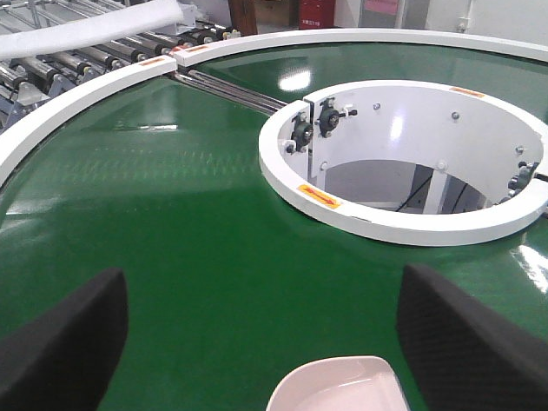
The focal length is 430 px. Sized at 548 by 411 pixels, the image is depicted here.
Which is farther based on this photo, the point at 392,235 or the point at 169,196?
the point at 169,196

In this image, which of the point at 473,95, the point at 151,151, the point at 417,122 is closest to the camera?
the point at 151,151

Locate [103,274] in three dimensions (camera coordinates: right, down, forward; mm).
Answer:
(-41, 17, 105)

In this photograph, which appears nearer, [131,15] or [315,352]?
[315,352]

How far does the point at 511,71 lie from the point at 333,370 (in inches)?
47.99

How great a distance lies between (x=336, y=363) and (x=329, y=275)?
16.8 cm

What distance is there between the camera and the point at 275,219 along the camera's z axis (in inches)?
28.61

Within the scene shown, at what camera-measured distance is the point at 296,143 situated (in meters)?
1.014

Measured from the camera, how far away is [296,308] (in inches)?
22.74

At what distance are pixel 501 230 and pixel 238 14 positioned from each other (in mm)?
1574

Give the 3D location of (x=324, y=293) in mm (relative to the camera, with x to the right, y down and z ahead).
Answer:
(69, 121, 600)

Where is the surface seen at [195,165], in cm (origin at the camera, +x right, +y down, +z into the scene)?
(-16.0, -8.1, 86.8)

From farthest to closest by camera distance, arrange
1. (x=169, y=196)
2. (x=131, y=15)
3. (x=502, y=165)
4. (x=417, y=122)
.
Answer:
(x=131, y=15)
(x=417, y=122)
(x=502, y=165)
(x=169, y=196)

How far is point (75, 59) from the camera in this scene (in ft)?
5.009

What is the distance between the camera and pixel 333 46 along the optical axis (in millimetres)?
1541

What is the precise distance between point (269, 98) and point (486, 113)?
0.537m

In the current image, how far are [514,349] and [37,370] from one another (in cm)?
8.3

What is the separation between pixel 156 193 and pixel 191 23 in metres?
1.298

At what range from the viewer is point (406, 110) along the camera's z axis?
1141 millimetres

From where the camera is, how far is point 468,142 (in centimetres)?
108.0

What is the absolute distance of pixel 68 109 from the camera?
1028mm

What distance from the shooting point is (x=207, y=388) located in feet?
1.598

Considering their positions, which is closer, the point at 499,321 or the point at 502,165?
the point at 499,321
